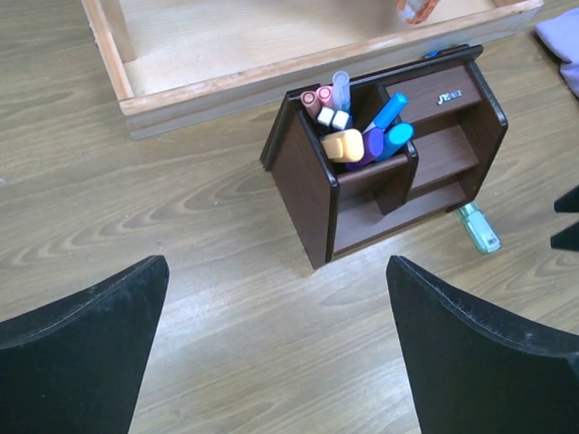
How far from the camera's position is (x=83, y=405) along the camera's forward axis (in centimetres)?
9.2

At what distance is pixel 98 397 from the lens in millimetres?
99

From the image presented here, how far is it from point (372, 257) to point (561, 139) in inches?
13.22

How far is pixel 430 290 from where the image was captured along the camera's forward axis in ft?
0.346

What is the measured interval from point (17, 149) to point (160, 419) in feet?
0.990

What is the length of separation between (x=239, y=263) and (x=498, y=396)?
346mm

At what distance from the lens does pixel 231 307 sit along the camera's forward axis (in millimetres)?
389

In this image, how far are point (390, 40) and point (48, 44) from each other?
0.393 metres

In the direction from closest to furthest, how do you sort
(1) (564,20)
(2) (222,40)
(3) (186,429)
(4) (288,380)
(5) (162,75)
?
(3) (186,429) < (4) (288,380) < (5) (162,75) < (2) (222,40) < (1) (564,20)

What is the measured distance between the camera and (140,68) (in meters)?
0.446

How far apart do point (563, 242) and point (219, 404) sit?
35.5 centimetres

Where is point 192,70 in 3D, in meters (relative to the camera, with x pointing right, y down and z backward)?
(-0.114, -0.171, -0.457)

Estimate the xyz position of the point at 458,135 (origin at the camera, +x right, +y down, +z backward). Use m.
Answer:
(0.170, -0.082, -0.393)

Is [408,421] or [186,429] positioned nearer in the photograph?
[186,429]

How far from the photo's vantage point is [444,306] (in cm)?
9.5

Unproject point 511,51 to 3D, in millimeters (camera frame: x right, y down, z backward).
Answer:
(325, -243, -566)

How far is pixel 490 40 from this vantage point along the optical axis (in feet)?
1.831

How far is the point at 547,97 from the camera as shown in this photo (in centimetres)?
55.1

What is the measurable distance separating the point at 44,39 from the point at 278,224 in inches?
13.32

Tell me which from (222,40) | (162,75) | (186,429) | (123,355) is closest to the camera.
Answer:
(123,355)

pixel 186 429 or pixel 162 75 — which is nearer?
pixel 186 429

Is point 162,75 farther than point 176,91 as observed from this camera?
Yes

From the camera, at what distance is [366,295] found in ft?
1.368
